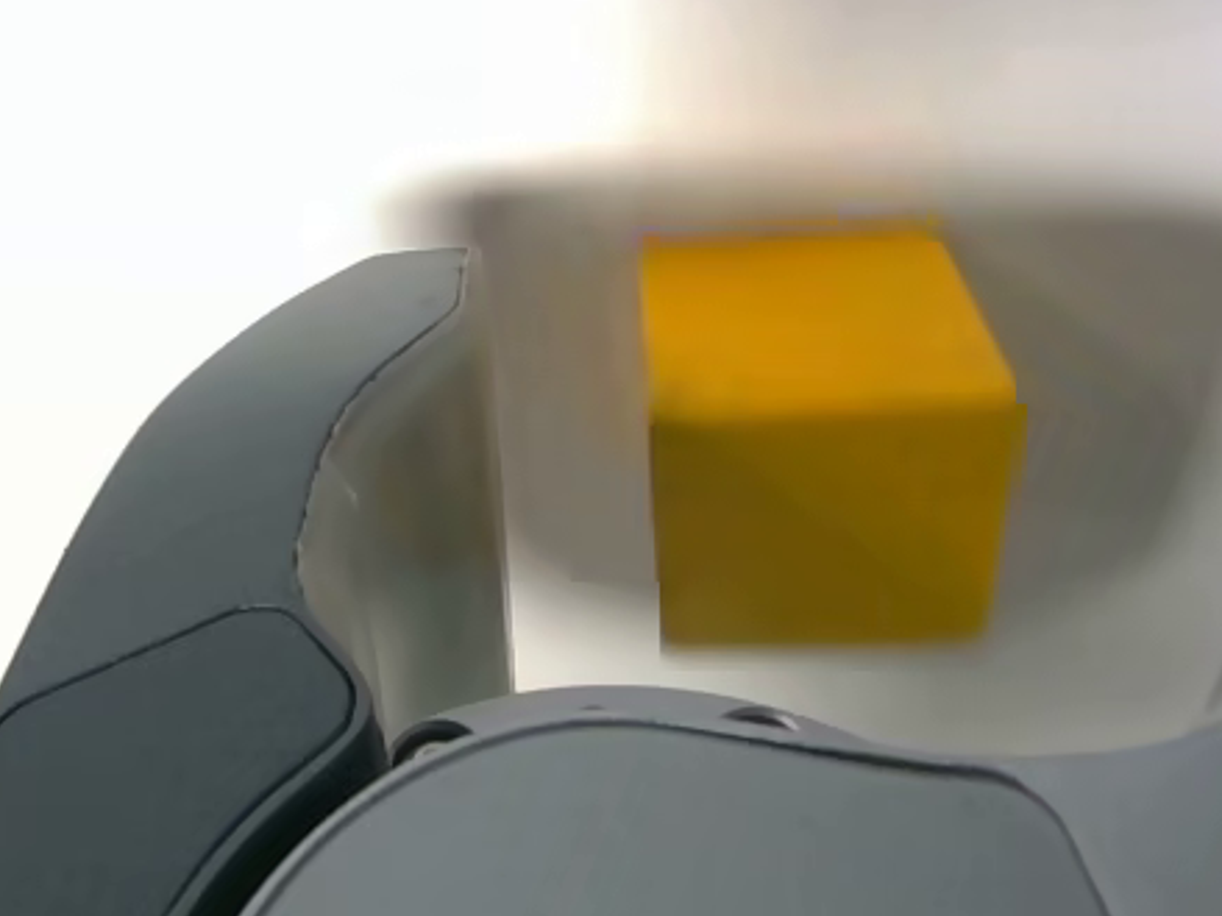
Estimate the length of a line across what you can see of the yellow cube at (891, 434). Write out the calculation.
Physical span ≈ 3.8 cm
Opposite edges: (652, 447), (1022, 428)
Apparent span = √((1022 - 652)² + (447 - 428)²) = 370 px
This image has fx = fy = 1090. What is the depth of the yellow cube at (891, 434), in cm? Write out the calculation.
Depth = focal length · physical span / apparent span = 1090 · 3.8 / 370 = 11.2 cm
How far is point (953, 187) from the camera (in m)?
0.142
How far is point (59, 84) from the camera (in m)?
0.148
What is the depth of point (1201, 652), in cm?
18.5
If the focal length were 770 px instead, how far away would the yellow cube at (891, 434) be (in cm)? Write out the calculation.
Depth = focal length · physical span / apparent span = 770 · 3.8 / 370 = 7.9 cm
